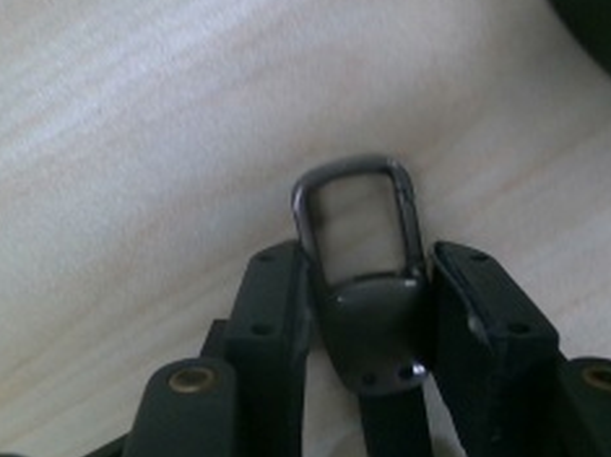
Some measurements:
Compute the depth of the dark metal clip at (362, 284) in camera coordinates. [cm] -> around 8.7 centimetres
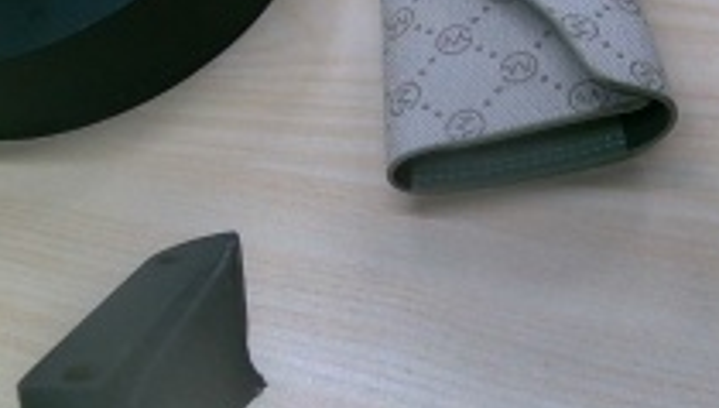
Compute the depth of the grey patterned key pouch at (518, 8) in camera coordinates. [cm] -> around 17.1 centimetres
